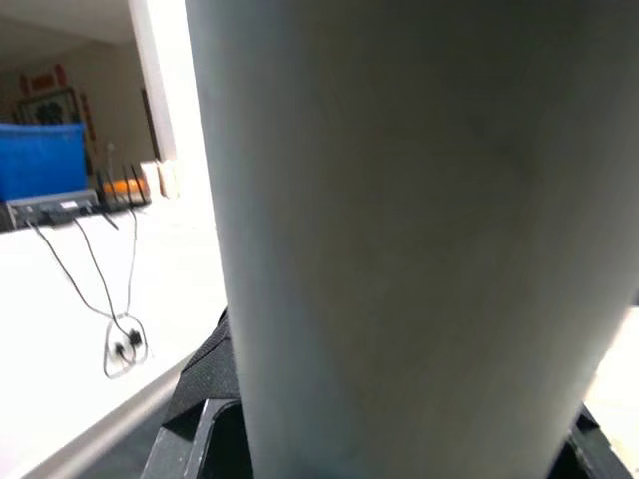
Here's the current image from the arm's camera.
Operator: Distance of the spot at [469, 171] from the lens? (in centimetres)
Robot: 4.5 cm
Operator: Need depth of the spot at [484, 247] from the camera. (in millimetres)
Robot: 46 mm
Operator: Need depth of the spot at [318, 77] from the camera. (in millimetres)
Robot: 45 mm
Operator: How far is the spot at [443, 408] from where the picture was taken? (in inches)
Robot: 2.1 in
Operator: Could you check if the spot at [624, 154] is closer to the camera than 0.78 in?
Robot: Nope
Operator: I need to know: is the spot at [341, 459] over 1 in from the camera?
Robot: Yep
